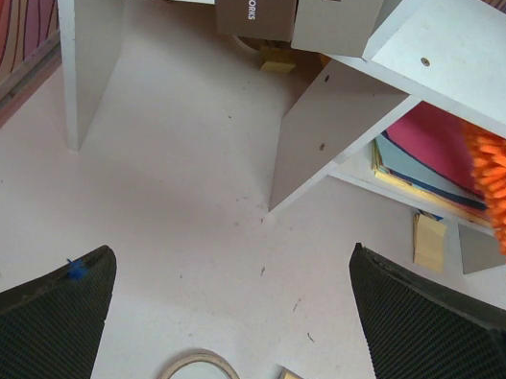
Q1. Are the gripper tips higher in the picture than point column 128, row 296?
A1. yes

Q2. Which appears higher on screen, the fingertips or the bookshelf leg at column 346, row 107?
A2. the bookshelf leg at column 346, row 107

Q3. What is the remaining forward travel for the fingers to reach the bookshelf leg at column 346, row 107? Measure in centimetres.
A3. 22.3

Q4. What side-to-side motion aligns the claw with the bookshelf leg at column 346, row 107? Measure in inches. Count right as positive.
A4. +4.2

